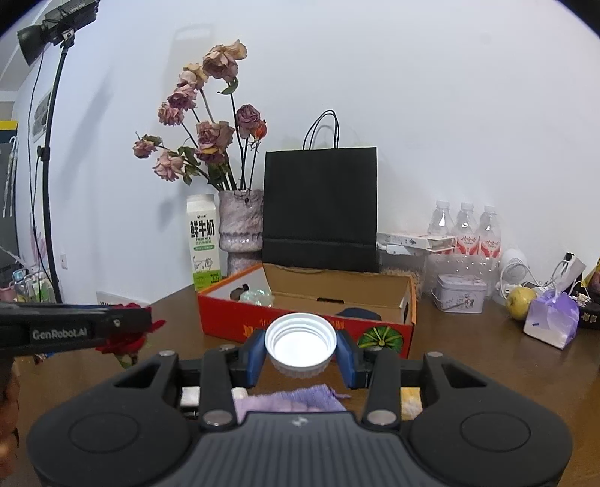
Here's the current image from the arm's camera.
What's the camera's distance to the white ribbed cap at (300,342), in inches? 5.1 in.
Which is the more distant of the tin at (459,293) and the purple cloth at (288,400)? The tin.
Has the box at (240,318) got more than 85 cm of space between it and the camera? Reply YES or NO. NO.
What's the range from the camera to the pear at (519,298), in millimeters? 435 mm.
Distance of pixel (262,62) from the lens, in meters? 0.637 m.
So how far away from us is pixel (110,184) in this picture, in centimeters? 91.6 cm.
